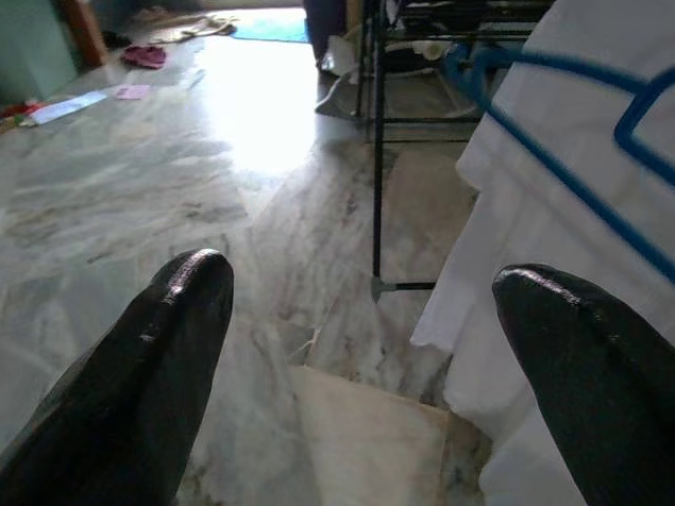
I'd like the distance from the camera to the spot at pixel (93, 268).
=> 1.091 meters or so.
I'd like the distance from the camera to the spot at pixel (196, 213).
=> 1.235 meters or so.
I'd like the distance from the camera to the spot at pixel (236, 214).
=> 1.232 meters or so.
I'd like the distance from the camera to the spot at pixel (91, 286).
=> 1.052 meters or so.
